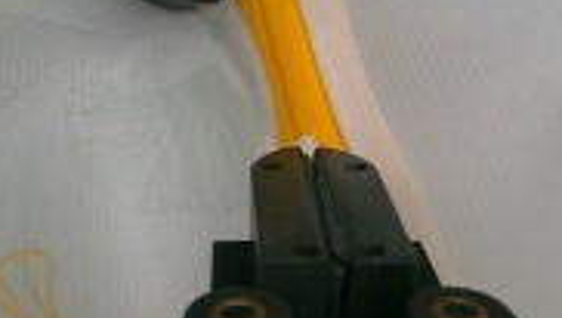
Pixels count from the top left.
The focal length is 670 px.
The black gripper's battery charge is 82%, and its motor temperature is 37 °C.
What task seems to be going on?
The gripper seems to be grasping or reaching for an orange-yellow strip.
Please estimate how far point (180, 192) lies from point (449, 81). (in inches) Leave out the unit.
2.2
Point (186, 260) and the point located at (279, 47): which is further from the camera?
point located at (279, 47)
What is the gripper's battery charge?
82%
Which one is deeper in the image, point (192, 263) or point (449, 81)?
point (449, 81)
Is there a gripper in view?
Yes, a black gripper is in view at the bottom.
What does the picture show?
A black two-jawed gripper is at the end of a long orange-yellow strip, over a whitish, finely textured surface.
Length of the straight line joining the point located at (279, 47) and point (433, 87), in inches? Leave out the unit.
1.2
